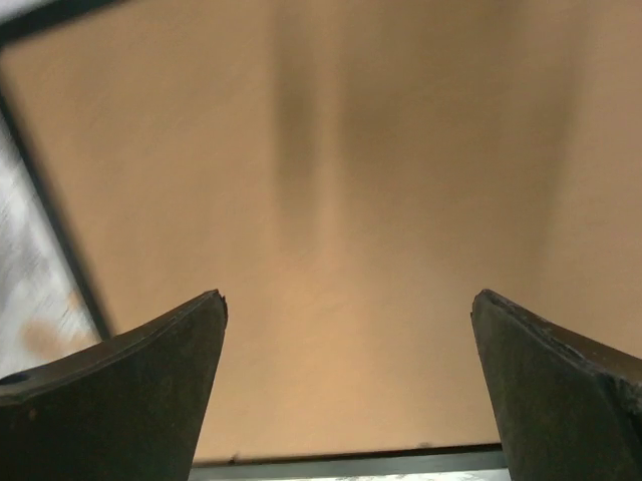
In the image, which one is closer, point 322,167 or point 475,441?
point 322,167

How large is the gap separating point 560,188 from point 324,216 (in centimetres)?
12.8

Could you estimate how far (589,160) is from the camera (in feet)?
0.679

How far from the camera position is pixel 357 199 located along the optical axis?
0.248 meters

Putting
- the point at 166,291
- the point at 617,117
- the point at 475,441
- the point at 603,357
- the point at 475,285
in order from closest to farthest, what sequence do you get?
the point at 603,357 → the point at 617,117 → the point at 475,285 → the point at 475,441 → the point at 166,291

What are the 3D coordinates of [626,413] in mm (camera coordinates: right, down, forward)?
(47, 27, 62)

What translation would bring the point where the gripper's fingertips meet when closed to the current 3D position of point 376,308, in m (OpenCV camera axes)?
(0.025, 0.022, 0.117)

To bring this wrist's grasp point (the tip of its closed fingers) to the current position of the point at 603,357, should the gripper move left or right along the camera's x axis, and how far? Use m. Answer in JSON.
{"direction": "right", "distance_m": 0.047}

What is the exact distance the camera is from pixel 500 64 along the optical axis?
20.6cm

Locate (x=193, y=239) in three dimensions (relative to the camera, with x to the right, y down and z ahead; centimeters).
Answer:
(-8.2, 0.0, 28.7)

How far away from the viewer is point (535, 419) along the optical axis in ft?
0.312

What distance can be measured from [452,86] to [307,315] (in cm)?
16.1

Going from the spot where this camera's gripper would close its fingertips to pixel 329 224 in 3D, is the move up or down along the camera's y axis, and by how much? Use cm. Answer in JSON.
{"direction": "up", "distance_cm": 2.9}

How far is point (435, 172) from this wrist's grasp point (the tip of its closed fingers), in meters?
0.113

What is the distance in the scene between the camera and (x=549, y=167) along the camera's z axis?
21.3cm

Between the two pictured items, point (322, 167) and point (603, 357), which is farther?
point (322, 167)

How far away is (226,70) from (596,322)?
0.816 ft

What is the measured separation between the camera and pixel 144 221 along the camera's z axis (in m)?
0.294

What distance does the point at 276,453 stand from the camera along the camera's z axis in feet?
1.076

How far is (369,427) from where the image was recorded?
29.6cm

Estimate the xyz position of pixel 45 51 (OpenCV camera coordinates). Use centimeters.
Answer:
(-16.8, -11.5, 27.5)

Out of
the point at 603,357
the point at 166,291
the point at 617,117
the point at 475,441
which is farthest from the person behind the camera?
the point at 166,291

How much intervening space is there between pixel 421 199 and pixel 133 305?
8.58 inches

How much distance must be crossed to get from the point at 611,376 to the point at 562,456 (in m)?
0.024

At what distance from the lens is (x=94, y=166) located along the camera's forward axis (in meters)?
0.291

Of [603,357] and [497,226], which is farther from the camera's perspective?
[497,226]
